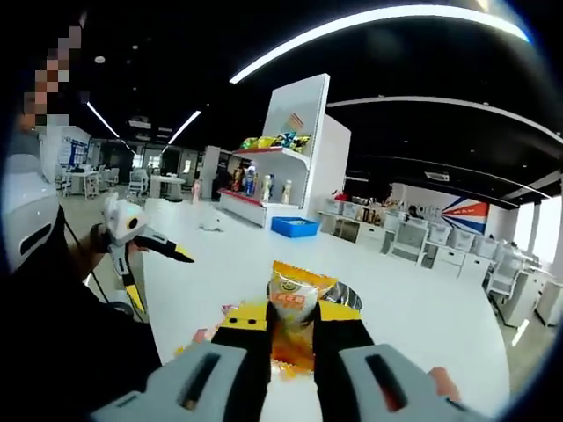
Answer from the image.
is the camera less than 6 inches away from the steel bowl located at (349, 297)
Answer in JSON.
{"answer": false}
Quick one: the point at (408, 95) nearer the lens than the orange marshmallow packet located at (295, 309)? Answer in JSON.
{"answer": false}
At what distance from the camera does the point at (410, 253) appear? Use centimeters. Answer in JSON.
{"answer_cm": 194.5}
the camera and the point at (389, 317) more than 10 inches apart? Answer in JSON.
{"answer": true}
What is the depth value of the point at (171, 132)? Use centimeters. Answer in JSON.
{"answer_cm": 536.3}
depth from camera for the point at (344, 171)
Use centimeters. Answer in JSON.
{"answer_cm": 371.2}
